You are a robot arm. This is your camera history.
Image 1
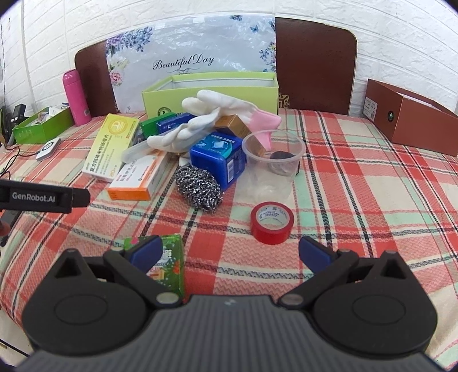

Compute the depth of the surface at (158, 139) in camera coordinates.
0.289 metres
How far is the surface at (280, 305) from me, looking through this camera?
0.055 metres
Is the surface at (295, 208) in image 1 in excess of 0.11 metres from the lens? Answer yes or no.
yes
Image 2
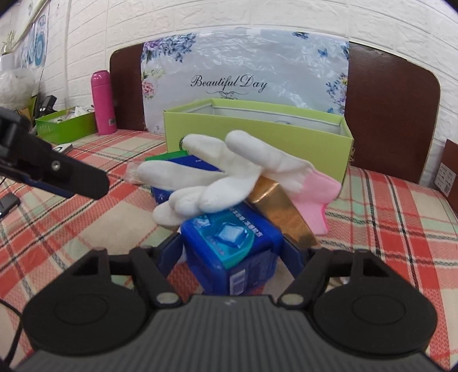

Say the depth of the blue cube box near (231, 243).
0.114 metres
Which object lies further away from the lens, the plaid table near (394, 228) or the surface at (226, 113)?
the surface at (226, 113)
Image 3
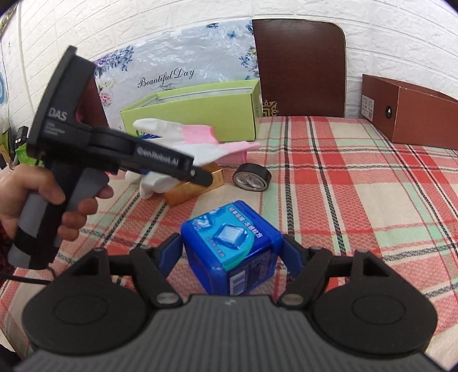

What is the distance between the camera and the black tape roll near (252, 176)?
0.259 metres
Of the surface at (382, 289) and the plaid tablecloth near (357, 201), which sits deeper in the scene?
the plaid tablecloth near (357, 201)
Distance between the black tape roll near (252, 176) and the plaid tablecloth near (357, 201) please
0.135 metres
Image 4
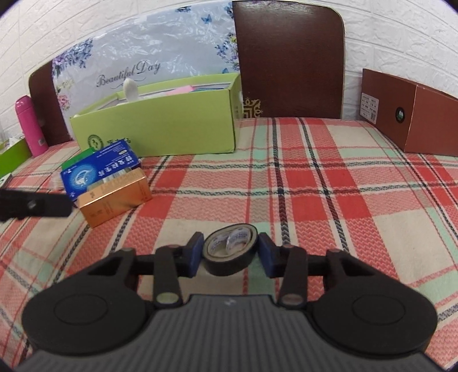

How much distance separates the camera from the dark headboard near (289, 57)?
0.335 metres
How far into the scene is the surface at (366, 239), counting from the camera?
0.154 metres
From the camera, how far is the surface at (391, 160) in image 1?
0.319 metres
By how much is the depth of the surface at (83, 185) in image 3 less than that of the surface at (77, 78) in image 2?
0.467 metres
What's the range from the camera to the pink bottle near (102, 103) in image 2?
0.503 metres
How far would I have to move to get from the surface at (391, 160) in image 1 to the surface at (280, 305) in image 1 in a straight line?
0.404 metres
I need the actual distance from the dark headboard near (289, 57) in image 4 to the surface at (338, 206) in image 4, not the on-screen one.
0.296 metres
